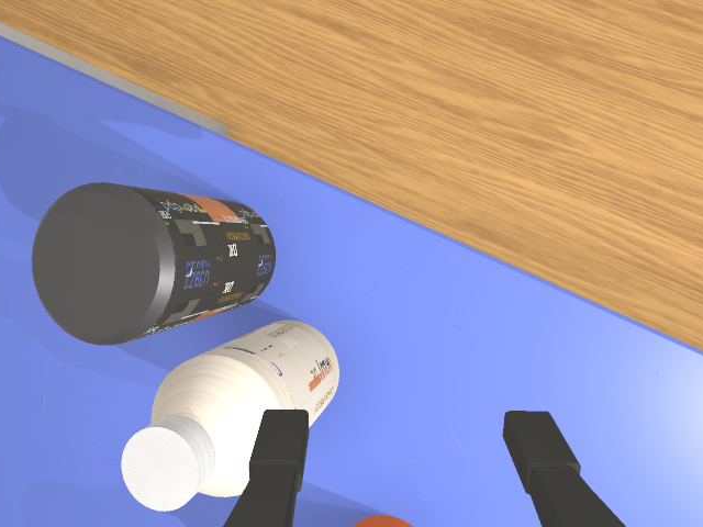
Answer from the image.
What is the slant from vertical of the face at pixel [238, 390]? 32°
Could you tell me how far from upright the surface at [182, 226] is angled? 0°
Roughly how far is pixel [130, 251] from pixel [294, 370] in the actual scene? 3.7 inches
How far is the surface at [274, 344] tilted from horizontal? 90°
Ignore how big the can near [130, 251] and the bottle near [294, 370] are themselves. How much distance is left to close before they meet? 0.7 inches
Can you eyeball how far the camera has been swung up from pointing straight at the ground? 12°
